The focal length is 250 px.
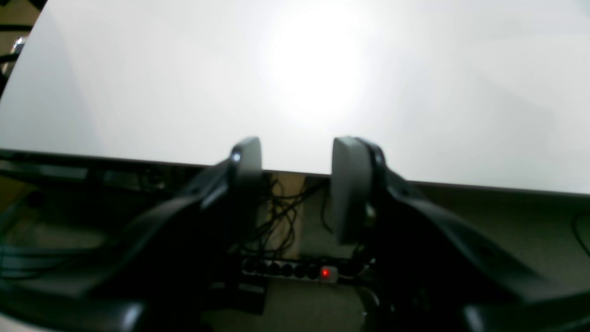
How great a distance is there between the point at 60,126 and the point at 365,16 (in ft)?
1.082

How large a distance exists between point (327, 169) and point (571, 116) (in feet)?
0.626

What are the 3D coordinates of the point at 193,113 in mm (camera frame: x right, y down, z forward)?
(-96, -49, 242)

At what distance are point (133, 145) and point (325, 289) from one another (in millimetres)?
797

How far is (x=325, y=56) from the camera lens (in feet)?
0.785

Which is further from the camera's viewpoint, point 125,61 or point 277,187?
point 277,187

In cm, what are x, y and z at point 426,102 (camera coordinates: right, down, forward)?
(11.0, -5.3, 20.9)

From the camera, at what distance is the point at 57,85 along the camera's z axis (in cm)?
28.4

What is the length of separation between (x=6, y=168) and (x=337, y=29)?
3.699ft

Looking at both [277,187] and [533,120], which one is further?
[277,187]

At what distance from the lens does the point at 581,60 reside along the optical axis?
7.83 inches

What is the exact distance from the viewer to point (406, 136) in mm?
202

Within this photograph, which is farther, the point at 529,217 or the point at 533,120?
the point at 529,217

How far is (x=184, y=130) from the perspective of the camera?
0.237 metres

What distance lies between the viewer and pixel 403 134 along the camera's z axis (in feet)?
0.665

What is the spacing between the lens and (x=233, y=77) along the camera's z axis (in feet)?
0.813

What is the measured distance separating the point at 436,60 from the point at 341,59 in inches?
3.26

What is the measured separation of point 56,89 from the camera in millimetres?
283

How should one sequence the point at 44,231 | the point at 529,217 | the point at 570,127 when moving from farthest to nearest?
the point at 44,231
the point at 529,217
the point at 570,127

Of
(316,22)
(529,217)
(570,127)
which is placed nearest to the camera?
(570,127)

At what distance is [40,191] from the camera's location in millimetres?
1208

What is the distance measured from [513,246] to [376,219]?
981mm

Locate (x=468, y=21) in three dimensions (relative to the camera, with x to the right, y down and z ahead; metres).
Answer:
(0.159, -0.132, 0.228)
